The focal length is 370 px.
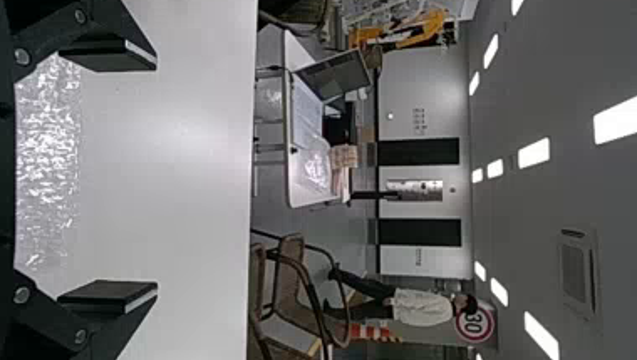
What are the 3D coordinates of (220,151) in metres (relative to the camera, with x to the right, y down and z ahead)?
(-0.148, -0.043, 0.552)

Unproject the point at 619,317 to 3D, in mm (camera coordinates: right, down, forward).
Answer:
(2444, 1117, 2936)

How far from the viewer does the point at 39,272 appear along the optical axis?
0.933ft

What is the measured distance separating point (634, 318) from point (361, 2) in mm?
4672

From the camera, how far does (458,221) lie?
9.599 m

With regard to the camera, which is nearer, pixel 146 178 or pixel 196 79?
pixel 146 178

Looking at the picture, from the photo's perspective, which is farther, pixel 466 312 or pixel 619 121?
pixel 466 312

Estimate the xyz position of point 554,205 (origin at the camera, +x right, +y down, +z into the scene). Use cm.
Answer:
(276.2, 29.4, 422.5)

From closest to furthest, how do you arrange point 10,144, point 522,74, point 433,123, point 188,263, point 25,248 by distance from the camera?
point 10,144, point 25,248, point 188,263, point 522,74, point 433,123

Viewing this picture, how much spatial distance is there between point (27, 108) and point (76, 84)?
0.051 m

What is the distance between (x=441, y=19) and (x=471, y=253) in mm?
6183

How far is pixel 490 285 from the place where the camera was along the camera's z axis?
24.740ft

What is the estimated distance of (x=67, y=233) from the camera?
30.6 centimetres

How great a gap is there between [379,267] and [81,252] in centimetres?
1022.0

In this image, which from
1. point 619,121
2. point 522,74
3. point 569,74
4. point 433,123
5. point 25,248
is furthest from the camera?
point 433,123

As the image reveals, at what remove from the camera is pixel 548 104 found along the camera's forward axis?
14.289 ft

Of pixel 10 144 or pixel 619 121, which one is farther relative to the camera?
pixel 619 121

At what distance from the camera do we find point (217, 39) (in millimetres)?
546

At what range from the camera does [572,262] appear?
371.1 cm

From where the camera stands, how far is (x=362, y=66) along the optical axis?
127.2 centimetres

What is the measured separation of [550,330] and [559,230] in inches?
49.68

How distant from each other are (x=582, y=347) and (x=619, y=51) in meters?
2.774

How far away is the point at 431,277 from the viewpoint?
31.961 feet
